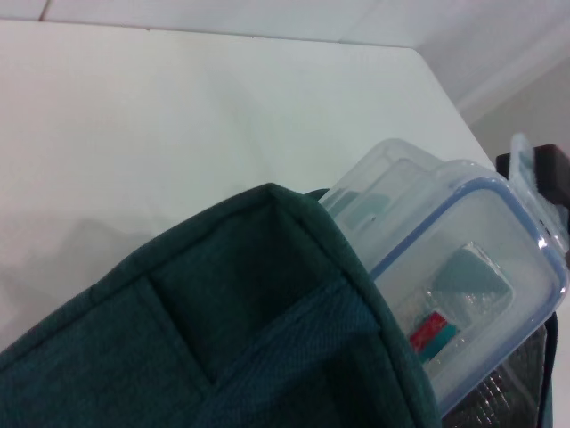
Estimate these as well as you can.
Range to pixel 121,234?
Answer:
359 mm
Distance between pixel 341,112 and pixel 264,168 please
Answer:
169 mm
What's the spatial distance between pixel 162,131 and pixel 142,94?
Answer:
34 mm
